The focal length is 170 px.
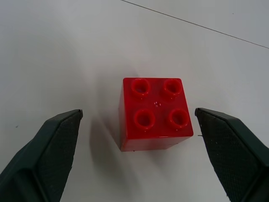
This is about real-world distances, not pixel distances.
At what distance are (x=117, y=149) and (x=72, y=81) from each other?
59mm

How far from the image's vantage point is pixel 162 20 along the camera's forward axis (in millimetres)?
164

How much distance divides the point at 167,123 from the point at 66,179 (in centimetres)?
5.6

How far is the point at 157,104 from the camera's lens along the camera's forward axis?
3.57 inches

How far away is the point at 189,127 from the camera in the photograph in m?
0.089

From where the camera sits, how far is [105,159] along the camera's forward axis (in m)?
0.104

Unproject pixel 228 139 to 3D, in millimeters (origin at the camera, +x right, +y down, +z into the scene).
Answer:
(41, 17, 70)

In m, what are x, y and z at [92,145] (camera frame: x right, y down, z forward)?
(-0.025, 0.029, 0.106)

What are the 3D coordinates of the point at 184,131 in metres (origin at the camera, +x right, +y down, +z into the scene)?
(0.027, 0.017, 0.087)

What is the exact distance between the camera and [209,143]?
0.085m

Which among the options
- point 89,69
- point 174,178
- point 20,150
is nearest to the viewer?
point 20,150

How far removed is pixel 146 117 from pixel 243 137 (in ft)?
0.140

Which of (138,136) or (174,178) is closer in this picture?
(138,136)

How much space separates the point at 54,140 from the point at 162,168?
7.0 centimetres

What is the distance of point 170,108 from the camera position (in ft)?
0.299

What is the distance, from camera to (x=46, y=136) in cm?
6.3

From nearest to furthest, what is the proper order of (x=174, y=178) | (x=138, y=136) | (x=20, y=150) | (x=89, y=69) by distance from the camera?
1. (x=20, y=150)
2. (x=138, y=136)
3. (x=174, y=178)
4. (x=89, y=69)

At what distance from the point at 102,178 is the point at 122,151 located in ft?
0.064

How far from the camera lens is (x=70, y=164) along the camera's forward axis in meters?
0.081

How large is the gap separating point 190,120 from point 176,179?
0.041m

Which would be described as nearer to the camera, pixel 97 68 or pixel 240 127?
pixel 240 127

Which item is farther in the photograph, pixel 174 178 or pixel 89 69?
pixel 89 69

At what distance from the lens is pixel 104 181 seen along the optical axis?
3.90 inches
